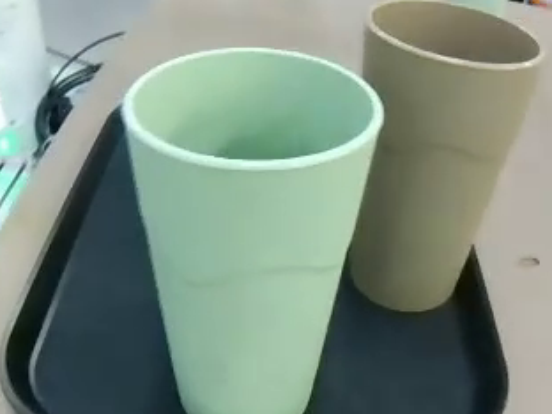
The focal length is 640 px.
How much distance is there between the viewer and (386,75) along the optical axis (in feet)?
0.91

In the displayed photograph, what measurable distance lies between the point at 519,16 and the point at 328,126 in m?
0.70

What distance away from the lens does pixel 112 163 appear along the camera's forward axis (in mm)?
465

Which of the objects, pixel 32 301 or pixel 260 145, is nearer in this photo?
pixel 260 145

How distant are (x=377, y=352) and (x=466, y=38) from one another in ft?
0.57

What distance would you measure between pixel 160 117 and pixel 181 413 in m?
0.15

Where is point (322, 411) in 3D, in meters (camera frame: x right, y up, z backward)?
(0.023, -0.099, -0.299)

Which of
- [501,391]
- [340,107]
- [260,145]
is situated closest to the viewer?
[340,107]

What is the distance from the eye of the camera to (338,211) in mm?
207

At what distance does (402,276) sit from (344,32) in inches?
17.06

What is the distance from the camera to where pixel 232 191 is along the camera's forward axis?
0.611 feet

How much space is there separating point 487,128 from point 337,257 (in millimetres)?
104

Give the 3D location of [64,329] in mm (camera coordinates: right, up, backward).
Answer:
(-117, -66, -334)

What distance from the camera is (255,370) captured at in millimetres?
248

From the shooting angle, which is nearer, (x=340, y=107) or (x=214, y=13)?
(x=340, y=107)

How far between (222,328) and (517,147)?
0.38 meters

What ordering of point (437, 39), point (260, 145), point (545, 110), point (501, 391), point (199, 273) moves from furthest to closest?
1. point (545, 110)
2. point (437, 39)
3. point (501, 391)
4. point (260, 145)
5. point (199, 273)

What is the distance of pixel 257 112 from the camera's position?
0.846 feet

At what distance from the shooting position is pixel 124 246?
1.283ft

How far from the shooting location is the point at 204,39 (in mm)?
672

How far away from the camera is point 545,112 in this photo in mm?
584

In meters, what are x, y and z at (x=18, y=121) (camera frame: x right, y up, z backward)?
(-0.320, 0.113, -0.752)

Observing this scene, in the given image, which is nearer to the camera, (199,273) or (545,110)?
(199,273)
